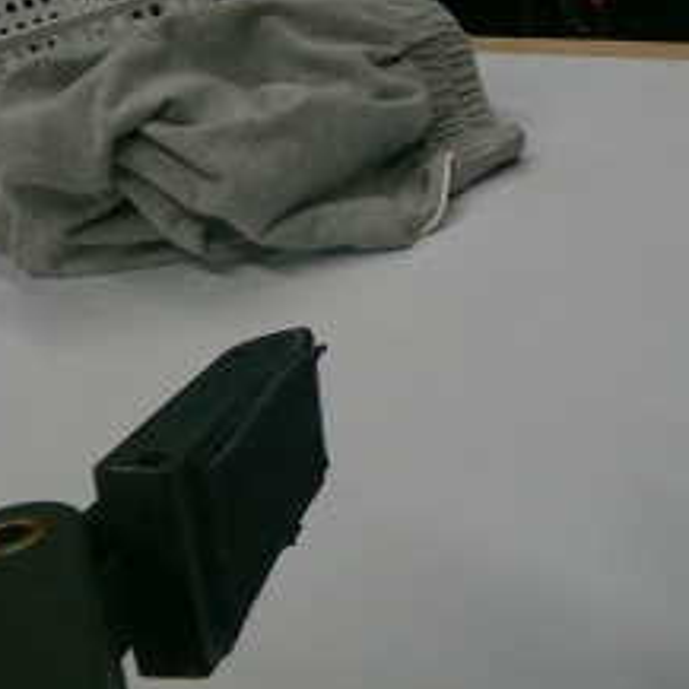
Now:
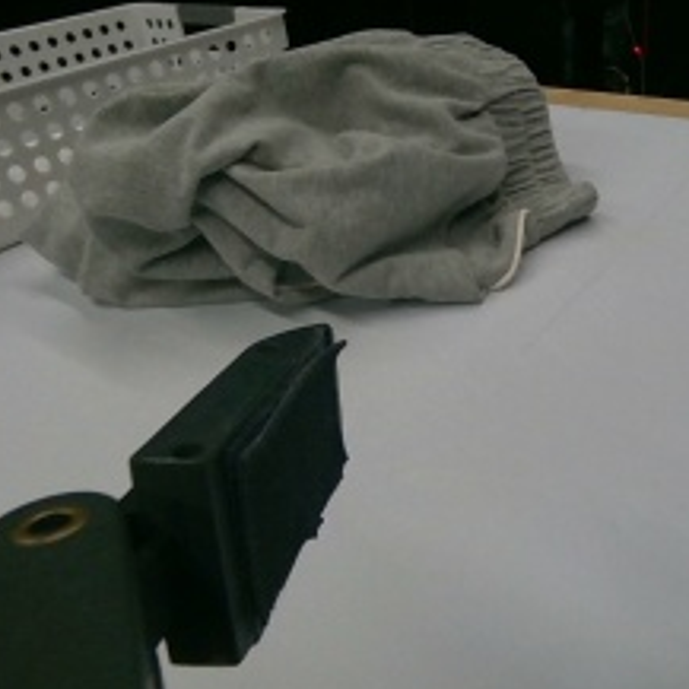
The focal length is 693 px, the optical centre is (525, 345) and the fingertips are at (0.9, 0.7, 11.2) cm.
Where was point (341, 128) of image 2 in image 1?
[259, 81]
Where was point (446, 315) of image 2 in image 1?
[376, 262]
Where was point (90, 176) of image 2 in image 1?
[2, 142]
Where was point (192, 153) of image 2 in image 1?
[103, 113]
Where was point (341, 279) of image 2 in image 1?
[267, 231]
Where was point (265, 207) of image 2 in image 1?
[182, 163]
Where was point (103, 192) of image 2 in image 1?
[17, 157]
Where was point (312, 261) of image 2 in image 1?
[235, 214]
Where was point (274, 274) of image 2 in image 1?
[202, 232]
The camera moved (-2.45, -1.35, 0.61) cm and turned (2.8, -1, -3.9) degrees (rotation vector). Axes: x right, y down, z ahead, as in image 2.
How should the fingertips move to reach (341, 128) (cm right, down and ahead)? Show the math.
Match in image 1: (259, 81)
Lens distortion: small
Without the rotation = (259, 81) rotated by (-2.8, 1, 3.9) degrees = (294, 104)
Shift in x = 294 - 341 = -47 px
Pixels from centre = 294 - 525 = -231 px
Depth = (focal length * move right - pixels from centre * move ahead) / shift = (693 * (-2.45) - (-231) * 0.61) / (-47) = (-1697.85 - (-140.91)) / (-47) = -1556.94 / (-47) = 33.1 cm
Right of the camera = (x - centre x) * depth / focal length = (341 - 525) * 33.1 / 693 = -8.8 cm
Down from the camera = (y - centre y) * depth / focal length = (128 - 345) * 33.1 / 693 = -10.4 cm
Offset = (right, down, depth) - fingertips = (-8.8, -10.4, 33.1) - (0.9, 0.7, 11.2) = (-9.7, -11.1, 21.9) cm
Would the fingertips close on that exact spot? no
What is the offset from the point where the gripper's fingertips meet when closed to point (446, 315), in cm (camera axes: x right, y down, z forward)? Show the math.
Match in image 1: (376, 262)
Lens distortion: small
Without the rotation = (376, 262) rotated by (-2.8, 1, 3.9) degrees = (394, 287)
Shift in x = 394 - 446 = -52 px
Pixels from centre = 394 - 525 = -131 px
Depth = (focal length * move right - pixels from centre * move ahead) / shift = (693 * (-2.45) - (-131) * 0.61) / (-52) = (-1697.85 - (-79.91)) / (-52) = -1617.94 / (-52) = 31.1 cm
Right of the camera = (x - centre x) * depth / focal length = (446 - 525) * 31.1 / 693 = -3.5 cm
Down from the camera = (y - centre y) * depth / focal length = (315 - 345) * 31.1 / 693 = -1.3 cm
Offset = (right, down, depth) - fingertips = (-3.5, -1.3, 31.1) - (0.9, 0.7, 11.2) = (-4.4, -2.0, 19.9) cm
Would the fingertips close on that exact spot? no
